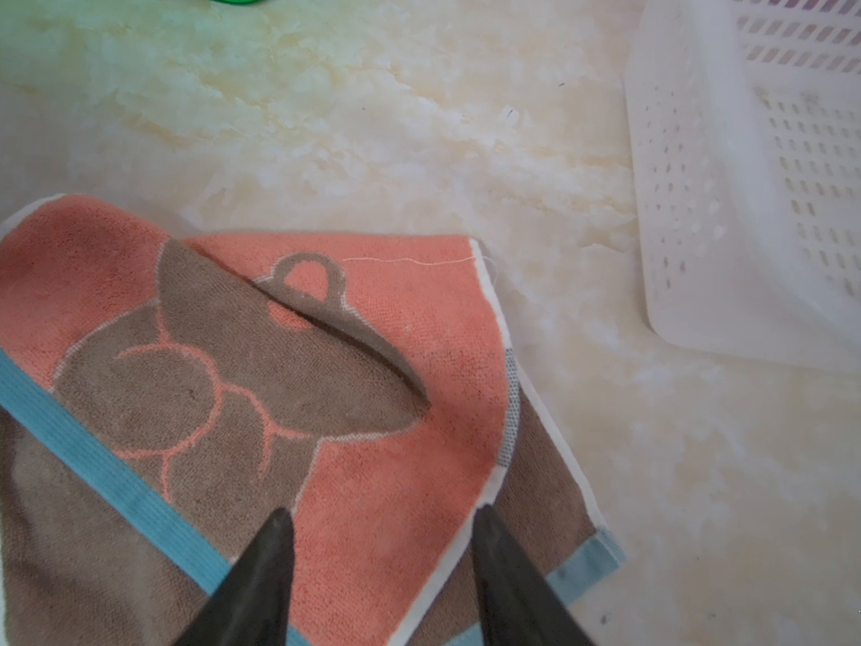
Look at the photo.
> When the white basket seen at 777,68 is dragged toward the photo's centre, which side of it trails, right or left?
Right
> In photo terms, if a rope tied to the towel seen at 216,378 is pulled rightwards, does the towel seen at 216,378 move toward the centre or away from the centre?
Toward the centre
